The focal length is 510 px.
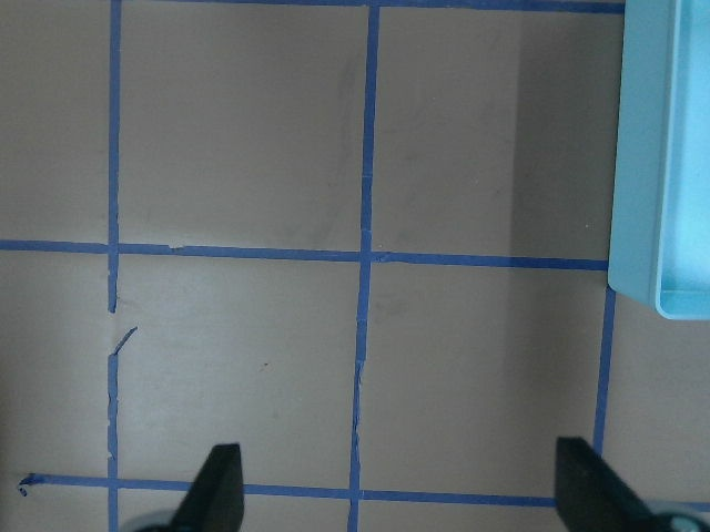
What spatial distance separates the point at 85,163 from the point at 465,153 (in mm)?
367

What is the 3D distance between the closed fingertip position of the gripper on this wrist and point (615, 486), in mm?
64

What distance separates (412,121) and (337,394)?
27.7 centimetres

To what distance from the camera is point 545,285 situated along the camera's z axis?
500 mm

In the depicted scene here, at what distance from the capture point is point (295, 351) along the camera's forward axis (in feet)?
1.675

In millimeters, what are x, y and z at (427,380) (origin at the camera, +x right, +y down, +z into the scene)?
(66, 118, 511)

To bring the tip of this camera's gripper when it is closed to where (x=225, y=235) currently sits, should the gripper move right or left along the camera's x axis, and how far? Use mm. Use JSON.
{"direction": "left", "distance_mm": 144}

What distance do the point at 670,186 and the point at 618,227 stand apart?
7.5 cm

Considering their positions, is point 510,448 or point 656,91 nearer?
point 656,91

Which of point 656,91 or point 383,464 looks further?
point 383,464

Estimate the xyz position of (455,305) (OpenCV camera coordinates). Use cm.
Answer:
(9.2, 4.2, 50.4)

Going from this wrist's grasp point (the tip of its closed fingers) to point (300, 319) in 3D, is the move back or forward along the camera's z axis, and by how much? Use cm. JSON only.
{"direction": "forward", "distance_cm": 34.8}

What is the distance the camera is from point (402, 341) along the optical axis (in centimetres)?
50.8

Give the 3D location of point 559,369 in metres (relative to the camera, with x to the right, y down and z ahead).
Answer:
(0.196, 0.106, 0.507)

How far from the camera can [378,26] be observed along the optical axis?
48.1cm

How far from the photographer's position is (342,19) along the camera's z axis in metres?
0.481

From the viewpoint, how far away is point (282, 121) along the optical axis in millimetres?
491

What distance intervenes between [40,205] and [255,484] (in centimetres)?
35.2

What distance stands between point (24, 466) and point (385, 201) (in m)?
0.460

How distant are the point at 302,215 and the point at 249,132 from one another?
9.4 cm

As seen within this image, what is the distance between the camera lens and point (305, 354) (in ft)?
1.675

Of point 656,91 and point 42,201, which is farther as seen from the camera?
point 42,201

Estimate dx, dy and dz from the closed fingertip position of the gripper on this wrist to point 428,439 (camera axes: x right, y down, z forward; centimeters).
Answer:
(5.7, 11.8, 35.6)

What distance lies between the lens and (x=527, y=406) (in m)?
0.511

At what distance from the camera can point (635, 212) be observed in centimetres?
43.9
